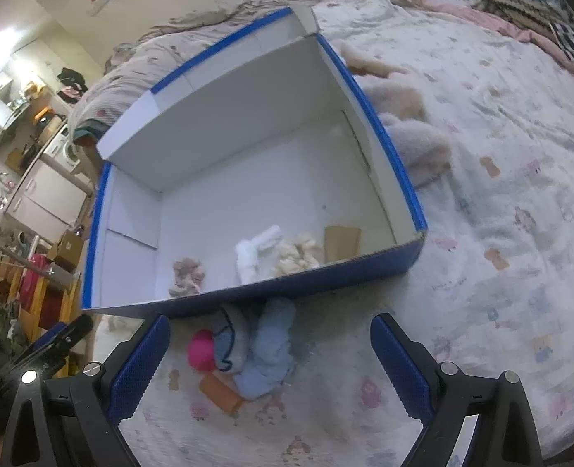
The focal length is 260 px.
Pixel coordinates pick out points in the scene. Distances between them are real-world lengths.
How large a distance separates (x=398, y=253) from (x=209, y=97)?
260mm

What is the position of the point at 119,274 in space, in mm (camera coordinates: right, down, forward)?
(-219, 52, 278)

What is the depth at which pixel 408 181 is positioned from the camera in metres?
0.13

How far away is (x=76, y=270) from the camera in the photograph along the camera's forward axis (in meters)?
1.55

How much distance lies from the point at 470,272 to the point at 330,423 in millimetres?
181

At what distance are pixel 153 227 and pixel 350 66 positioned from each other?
41.5 centimetres

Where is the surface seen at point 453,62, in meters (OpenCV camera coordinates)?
(0.328, -0.334, 0.328)

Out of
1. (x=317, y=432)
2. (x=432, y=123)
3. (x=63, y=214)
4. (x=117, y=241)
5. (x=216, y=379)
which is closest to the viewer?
(x=317, y=432)

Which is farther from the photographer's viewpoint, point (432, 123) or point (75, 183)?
point (75, 183)

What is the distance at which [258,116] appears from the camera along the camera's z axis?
0.978ft

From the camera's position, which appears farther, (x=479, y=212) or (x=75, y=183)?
(x=75, y=183)

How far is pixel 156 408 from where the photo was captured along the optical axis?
0.750 feet

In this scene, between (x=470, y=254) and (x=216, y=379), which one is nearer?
(x=470, y=254)

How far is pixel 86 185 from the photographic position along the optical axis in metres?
2.17

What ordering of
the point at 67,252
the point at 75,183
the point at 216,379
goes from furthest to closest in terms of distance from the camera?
the point at 75,183 > the point at 67,252 > the point at 216,379

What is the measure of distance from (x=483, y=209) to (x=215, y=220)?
12.60 inches

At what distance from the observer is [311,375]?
0.20 m

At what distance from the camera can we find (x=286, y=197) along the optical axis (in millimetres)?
294

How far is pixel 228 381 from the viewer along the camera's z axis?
0.732 feet

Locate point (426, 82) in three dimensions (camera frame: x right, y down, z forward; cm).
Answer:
(22.0, -23.7, 30.1)

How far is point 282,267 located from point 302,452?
0.18 meters

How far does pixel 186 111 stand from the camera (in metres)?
0.27

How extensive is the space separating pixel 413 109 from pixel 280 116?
6.68 inches
